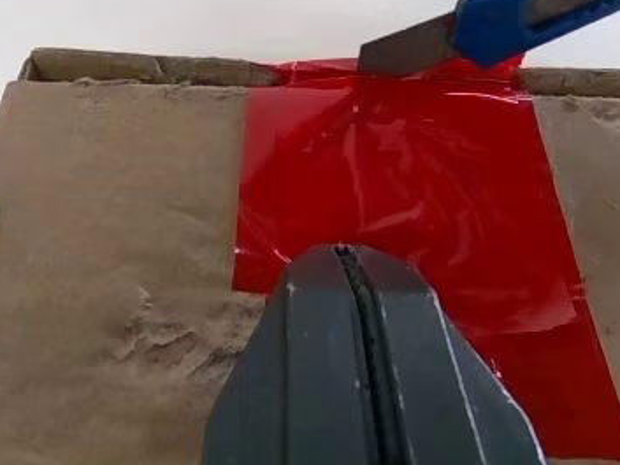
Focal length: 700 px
Q: I need to know: is the wrinkled red tape at pixel (445, 207) over 10 inches from the camera?
1. No 2. Yes
A: 1.
Q: Guess how far the point at (155, 360) is from the lens.
1. 2.0 inches 2. 3.6 inches
A: 2.
Q: How far into the scene is the point at (403, 150), counting from the camera?
1. 1.1 inches 2. 2.2 inches 3. 4.6 inches
A: 3.
Q: Would you say the point at (257, 220) lies more than 9 inches from where the camera is?
1. No 2. Yes
A: 1.
Q: Camera-to-point at (327, 371) range?
1. 0.6 inches 2. 2.8 inches 3. 1.3 inches 4. 6.0 inches
A: 2.
Q: Let me know the depth of the point at (180, 83).
1. 7.5 inches 2. 4.9 inches 3. 11.7 inches
A: 2.
Q: How far is the point at (339, 121) from me, looking through this camera?
1. 1.7 inches 2. 4.7 inches 3. 1.0 inches 4. 2.8 inches
A: 2.
Q: Length of the straight line joining the wrinkled red tape at pixel (445, 207) and the point at (403, 150) in inches?
A: 0.5 inches.
